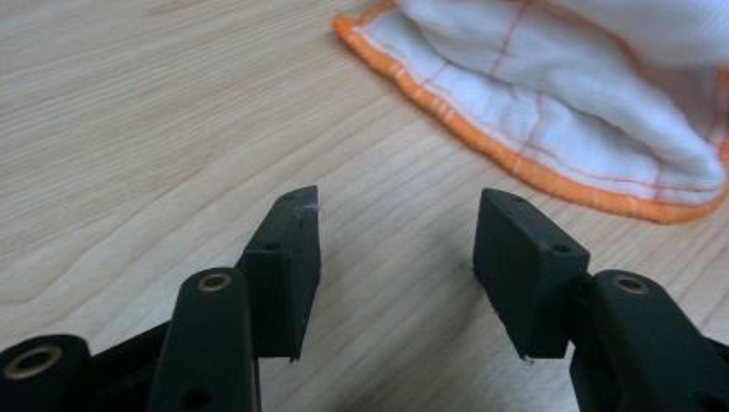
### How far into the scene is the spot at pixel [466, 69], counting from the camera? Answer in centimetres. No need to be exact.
15 centimetres.

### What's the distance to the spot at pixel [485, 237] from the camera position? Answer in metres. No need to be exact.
0.09 metres.

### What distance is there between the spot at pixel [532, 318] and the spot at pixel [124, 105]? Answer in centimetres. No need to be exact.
15 centimetres.

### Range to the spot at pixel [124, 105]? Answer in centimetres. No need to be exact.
14 centimetres.

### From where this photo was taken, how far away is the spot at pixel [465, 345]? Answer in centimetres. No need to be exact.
10 centimetres.

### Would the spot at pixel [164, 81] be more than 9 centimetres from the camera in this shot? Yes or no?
Yes.

